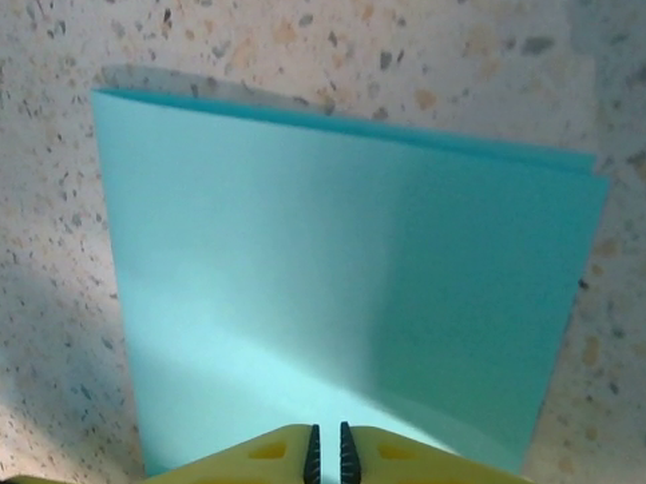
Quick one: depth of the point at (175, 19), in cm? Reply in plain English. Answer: Roughly 9.6 centimeters from the viewpoint.
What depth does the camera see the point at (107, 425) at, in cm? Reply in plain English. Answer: Roughly 15.8 centimeters from the viewpoint.
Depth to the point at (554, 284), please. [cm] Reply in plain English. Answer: The point at (554, 284) sits about 7.6 centimeters away.
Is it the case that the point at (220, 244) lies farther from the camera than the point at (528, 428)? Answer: yes
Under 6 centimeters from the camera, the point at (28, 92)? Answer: no
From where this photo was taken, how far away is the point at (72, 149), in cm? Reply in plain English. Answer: Roughly 12.3 centimeters.
